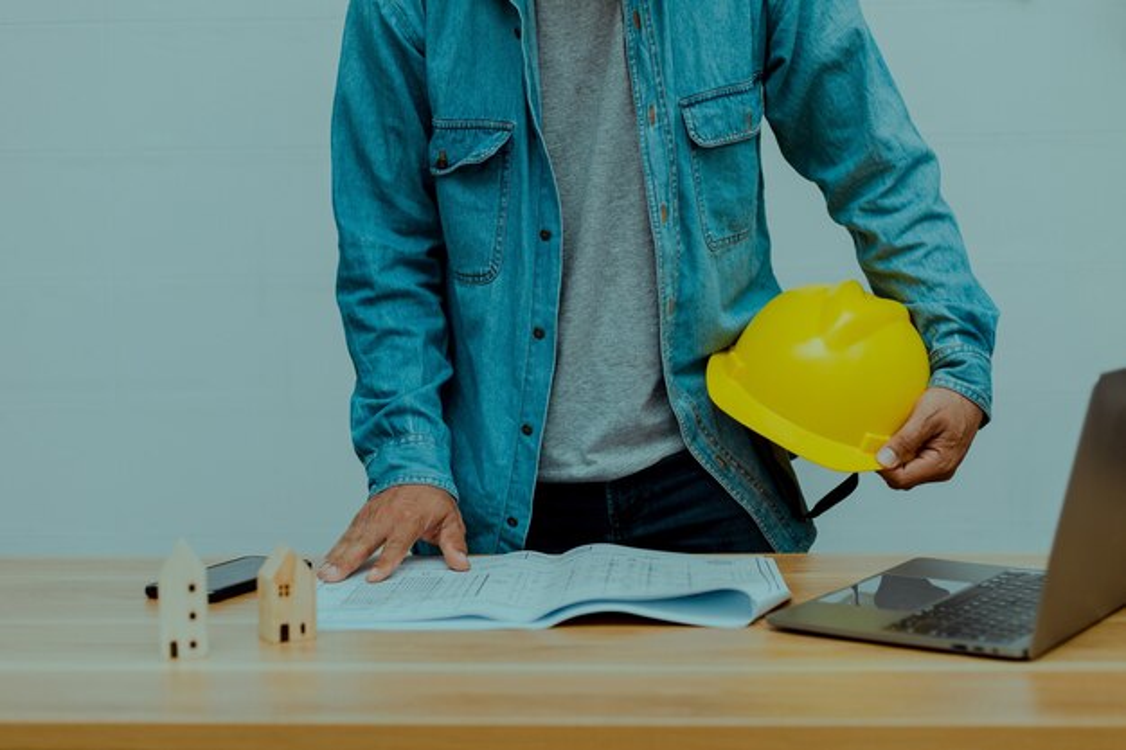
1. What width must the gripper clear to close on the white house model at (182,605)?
0.05 m
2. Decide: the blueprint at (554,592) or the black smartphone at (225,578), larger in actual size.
the blueprint
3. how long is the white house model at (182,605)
0.11 m
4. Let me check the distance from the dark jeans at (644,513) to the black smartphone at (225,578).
0.64 m
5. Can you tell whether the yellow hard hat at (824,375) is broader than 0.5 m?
no
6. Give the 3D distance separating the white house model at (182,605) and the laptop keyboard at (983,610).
0.80 m
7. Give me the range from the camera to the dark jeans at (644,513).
2.81 m
